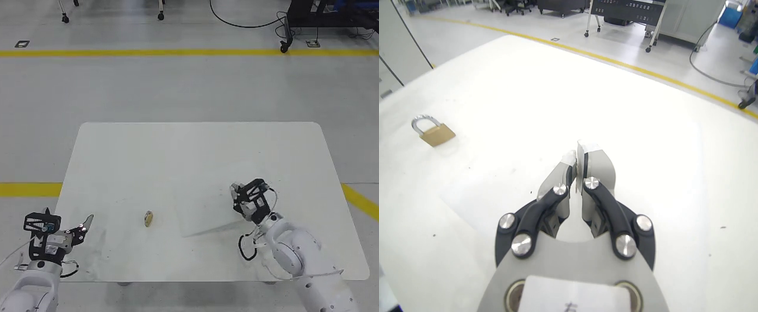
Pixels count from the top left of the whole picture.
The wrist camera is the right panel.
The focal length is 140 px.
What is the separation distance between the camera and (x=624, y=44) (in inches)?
87.87

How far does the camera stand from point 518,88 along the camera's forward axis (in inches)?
13.54

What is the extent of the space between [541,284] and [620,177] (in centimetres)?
18.3

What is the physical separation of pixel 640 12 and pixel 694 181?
117.58 inches

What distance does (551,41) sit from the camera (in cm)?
238.0

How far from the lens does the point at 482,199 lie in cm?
19.6

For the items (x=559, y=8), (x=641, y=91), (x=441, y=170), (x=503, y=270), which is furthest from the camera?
(x=559, y=8)

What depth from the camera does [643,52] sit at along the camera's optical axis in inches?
80.33

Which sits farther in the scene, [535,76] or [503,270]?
[535,76]

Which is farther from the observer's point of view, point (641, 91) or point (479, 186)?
point (641, 91)

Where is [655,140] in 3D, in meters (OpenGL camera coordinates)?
(0.154, 0.017, -0.242)

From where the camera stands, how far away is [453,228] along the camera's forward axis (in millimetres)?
177

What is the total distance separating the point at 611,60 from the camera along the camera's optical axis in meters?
1.910

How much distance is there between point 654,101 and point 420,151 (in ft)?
1.576

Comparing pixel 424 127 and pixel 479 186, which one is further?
pixel 424 127

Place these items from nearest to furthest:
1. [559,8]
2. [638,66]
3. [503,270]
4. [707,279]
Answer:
[503,270]
[707,279]
[638,66]
[559,8]

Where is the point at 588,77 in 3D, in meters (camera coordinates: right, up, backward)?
(0.056, 0.190, -0.363)

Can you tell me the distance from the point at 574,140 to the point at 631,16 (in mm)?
3039

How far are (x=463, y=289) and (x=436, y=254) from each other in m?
0.058

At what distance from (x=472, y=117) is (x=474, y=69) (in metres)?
0.229

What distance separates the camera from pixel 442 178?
0.216 meters

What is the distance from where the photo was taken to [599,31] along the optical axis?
2.656 meters

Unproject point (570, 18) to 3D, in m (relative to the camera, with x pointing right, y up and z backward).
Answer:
(0.082, 3.274, -3.309)
